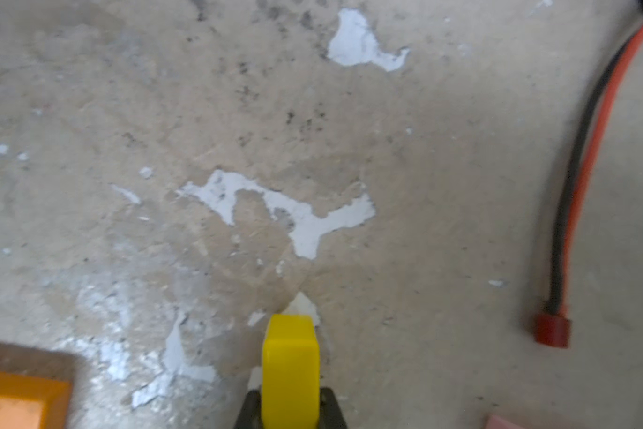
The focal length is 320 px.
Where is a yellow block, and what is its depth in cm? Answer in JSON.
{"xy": [290, 380], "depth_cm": 7.9}
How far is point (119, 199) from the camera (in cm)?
10.7
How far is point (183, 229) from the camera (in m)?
0.109
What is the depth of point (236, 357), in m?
0.110
